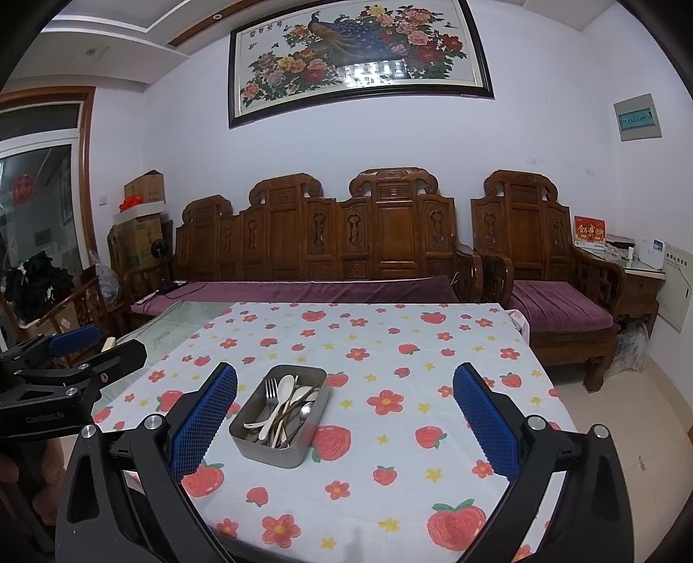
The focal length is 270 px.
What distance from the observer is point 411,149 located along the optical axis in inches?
54.22

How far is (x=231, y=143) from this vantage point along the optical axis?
1603 mm

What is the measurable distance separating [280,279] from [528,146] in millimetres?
1817

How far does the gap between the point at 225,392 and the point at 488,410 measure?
0.346 feet

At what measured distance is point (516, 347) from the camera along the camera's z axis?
1.891 ft

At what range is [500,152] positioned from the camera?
123.9 cm

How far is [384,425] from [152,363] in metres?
0.681

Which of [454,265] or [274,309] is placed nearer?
[274,309]

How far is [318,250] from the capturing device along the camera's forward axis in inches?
63.33

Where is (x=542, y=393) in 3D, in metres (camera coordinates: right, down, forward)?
(0.403, 0.208, 0.407)

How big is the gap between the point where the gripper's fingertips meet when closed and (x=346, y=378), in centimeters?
45.3

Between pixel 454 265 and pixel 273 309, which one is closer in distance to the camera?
pixel 273 309

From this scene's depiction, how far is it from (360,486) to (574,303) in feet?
4.038

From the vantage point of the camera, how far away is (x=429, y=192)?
55.59 inches

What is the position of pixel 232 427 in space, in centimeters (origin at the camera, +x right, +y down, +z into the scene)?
(-18.3, 21.9, 36.7)

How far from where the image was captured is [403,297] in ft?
4.081

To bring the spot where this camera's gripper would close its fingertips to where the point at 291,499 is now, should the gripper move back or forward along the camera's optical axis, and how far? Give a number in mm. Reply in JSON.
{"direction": "forward", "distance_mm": 160}

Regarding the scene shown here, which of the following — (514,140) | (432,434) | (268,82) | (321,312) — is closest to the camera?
(432,434)

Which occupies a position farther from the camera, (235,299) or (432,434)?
(235,299)

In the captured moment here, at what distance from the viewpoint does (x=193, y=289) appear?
165.7 centimetres

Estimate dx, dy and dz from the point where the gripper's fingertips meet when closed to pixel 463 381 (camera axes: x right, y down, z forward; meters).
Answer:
(0.051, 0.002, -0.025)

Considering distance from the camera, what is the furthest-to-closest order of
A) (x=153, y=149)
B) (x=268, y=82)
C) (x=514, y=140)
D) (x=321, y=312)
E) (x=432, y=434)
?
(x=153, y=149)
(x=268, y=82)
(x=514, y=140)
(x=321, y=312)
(x=432, y=434)

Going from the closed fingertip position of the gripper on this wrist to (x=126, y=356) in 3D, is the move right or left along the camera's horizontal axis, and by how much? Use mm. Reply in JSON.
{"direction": "left", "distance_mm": 129}

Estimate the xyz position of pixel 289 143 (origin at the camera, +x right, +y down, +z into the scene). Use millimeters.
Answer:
(-360, -974, 1522)

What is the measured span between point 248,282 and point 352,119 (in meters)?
1.245

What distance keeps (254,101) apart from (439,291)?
1.743m

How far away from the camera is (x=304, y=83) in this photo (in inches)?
52.91
